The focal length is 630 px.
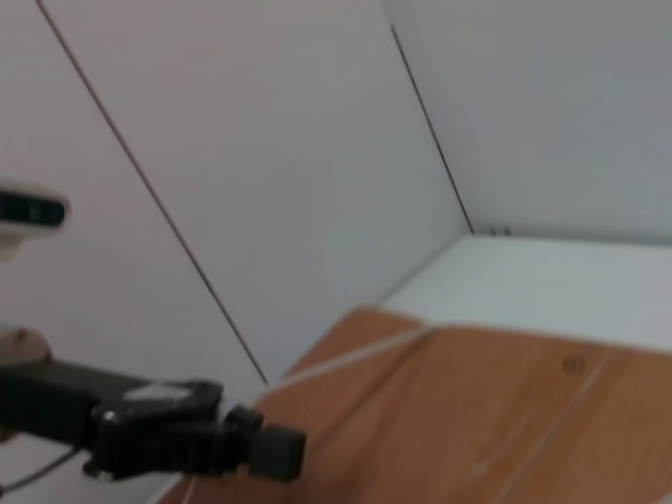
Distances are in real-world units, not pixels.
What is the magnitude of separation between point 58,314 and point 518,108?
60.5cm

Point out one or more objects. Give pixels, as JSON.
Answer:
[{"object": "box", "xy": [504, 411]}]

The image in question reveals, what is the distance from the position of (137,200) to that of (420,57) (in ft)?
1.407

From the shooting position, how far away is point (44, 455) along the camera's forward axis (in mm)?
807

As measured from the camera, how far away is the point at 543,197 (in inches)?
33.50

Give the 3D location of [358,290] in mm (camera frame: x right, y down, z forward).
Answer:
(22, 53, 918)

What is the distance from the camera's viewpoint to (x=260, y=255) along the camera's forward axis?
83.9cm

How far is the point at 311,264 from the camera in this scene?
87.7cm

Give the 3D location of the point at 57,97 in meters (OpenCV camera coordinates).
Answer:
(-0.318, -0.174, 0.714)

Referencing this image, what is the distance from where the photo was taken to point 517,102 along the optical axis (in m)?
0.799

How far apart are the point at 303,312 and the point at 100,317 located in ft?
0.863

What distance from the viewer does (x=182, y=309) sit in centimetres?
80.2

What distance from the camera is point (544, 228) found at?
2.885 feet

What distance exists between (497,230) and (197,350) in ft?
1.534

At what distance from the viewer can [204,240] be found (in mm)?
801
